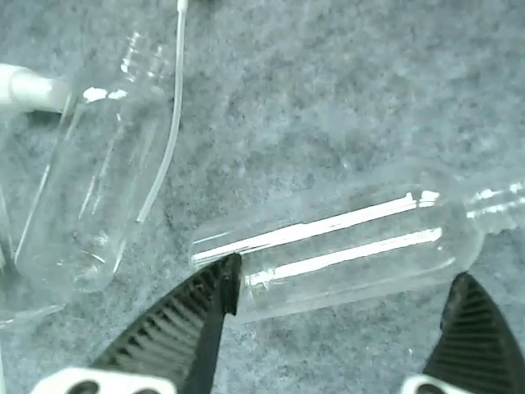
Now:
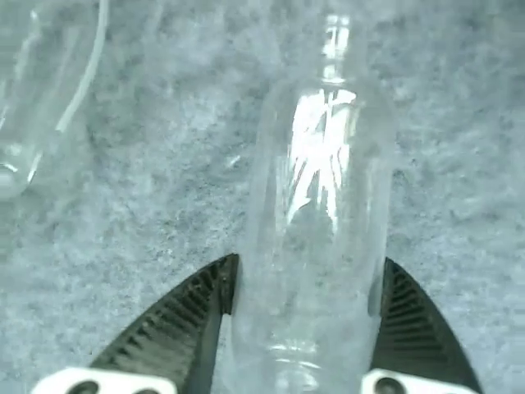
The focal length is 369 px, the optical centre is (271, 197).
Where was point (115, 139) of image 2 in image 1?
[191, 221]
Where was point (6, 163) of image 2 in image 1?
[95, 254]
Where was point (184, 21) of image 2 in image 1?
[251, 103]
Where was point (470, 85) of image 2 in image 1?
out of view
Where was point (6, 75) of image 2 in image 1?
[95, 173]
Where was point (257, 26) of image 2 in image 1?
[323, 101]
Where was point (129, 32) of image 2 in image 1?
[200, 121]
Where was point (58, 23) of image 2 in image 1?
[138, 121]
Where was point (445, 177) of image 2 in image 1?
out of view
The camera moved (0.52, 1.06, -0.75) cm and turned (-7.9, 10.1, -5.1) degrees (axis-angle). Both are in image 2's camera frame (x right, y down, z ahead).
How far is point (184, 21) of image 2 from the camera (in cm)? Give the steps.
Match in image 1: (251, 103)
Lens distortion: small
Corrected for the turn = (251, 103) rotated by (7.9, -10.1, 5.1) degrees = (193, 39)
Parallax in y = 39 - 21 = 18 px
Pixels from centre = 39 - 197 = -158 px
Depth = (focal length * move down - pixels from centre * move ahead) / parallax = (369 * 1.06 - (-158) * (-0.75)) / 18 = (391.14 - 118.5) / 18 = 272.64 / 18 = 15.1 cm
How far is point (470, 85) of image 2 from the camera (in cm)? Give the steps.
Match in image 1: out of view, so can't triangulate
Depth ~ 14.2 cm
